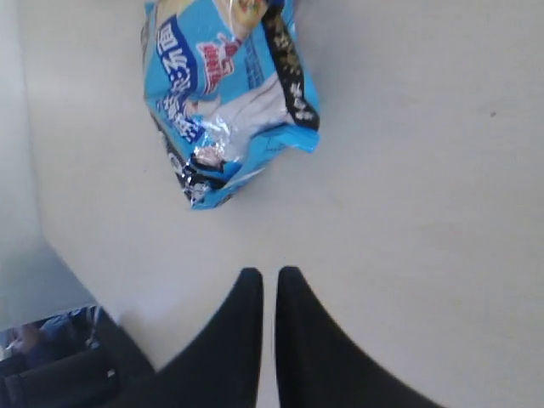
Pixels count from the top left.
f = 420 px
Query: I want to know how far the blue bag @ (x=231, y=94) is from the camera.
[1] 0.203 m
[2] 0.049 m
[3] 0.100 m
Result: 1
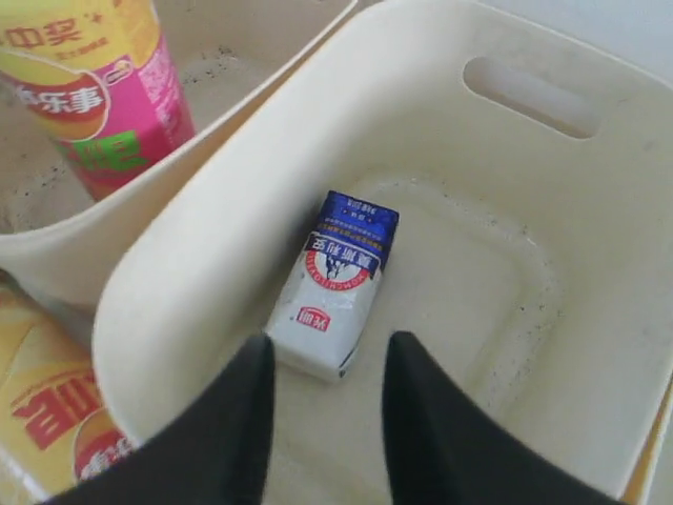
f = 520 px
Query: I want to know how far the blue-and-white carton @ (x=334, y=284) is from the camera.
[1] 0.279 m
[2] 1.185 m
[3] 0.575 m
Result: 1
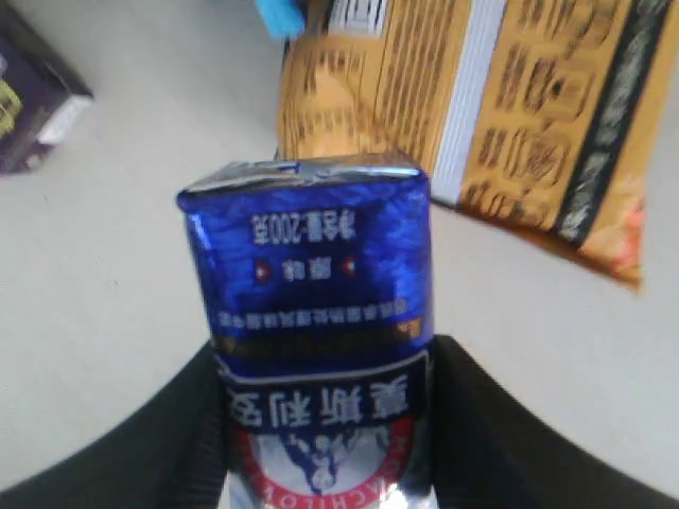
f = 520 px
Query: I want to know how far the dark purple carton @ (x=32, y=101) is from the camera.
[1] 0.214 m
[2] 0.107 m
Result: 1
